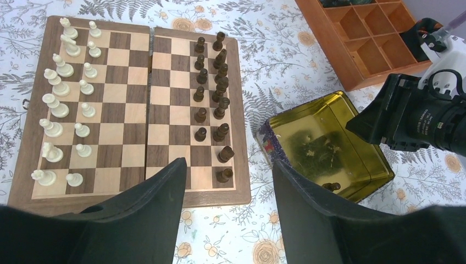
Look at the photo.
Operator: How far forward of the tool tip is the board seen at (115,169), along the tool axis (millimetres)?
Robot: 77 millimetres
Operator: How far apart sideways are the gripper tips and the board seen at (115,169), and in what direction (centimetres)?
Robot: left by 14.9 centimetres
